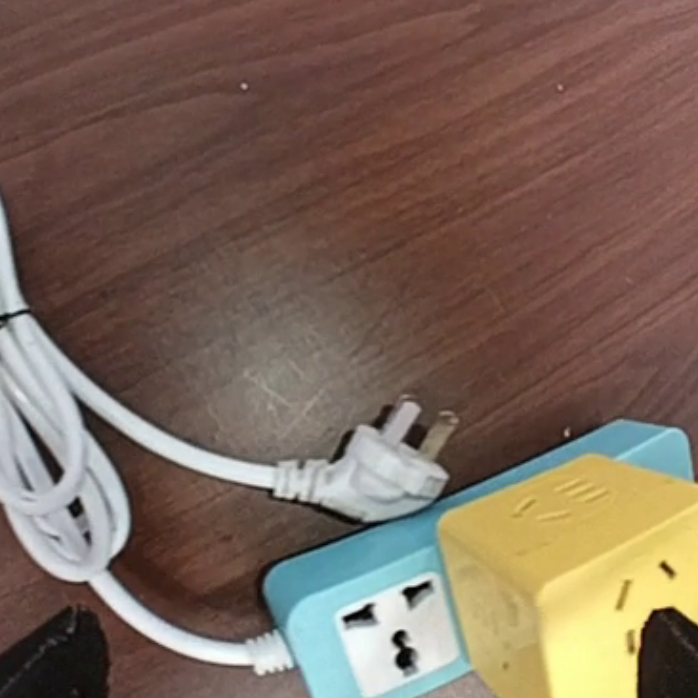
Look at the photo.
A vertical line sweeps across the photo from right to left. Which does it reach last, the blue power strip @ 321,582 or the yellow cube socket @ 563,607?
the blue power strip
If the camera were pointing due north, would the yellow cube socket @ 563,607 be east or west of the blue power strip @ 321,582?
east
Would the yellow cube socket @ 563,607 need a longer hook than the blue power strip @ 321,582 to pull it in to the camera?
no
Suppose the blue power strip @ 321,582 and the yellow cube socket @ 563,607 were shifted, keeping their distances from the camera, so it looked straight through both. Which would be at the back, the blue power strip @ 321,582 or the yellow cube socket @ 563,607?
the blue power strip
